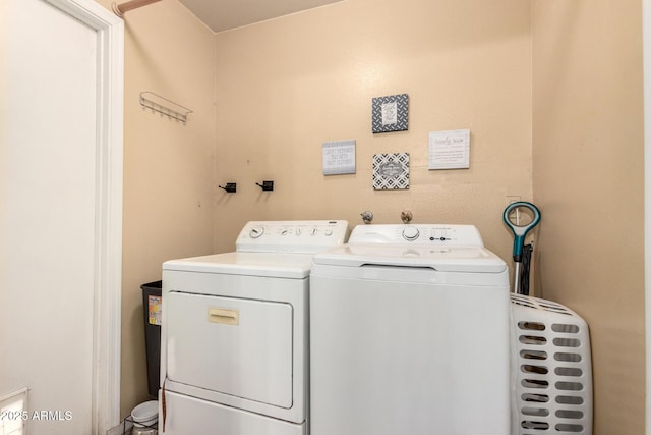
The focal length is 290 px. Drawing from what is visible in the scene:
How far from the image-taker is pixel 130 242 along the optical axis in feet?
5.22

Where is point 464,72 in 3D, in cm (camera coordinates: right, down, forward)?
(82, -86, 169)

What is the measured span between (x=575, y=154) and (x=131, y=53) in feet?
7.21

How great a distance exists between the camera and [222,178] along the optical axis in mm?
2266

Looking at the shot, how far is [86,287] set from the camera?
146 cm

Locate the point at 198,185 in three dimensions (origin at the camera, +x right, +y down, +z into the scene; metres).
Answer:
(-0.94, -0.23, 2.12)

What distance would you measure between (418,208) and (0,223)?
198cm

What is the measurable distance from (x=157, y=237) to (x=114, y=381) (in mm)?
778

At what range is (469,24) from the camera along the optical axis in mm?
1685

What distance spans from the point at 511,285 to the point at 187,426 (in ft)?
5.79

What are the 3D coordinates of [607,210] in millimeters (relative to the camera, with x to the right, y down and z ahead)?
(826, -21, 835)

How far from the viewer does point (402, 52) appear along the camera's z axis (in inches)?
71.2

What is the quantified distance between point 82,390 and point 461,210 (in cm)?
223

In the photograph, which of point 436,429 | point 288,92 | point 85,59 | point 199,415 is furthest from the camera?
point 288,92

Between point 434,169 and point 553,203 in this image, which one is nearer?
point 553,203

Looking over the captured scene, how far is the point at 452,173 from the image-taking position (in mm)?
1713

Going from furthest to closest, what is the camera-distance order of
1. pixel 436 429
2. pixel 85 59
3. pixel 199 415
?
pixel 85 59 → pixel 199 415 → pixel 436 429

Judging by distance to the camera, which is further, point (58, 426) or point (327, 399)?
point (58, 426)

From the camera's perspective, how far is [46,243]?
130cm

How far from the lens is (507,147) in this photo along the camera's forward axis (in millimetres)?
1621

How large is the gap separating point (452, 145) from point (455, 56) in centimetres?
53

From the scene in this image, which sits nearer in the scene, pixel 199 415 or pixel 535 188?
pixel 199 415

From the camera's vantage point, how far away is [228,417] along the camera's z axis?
1.15 m
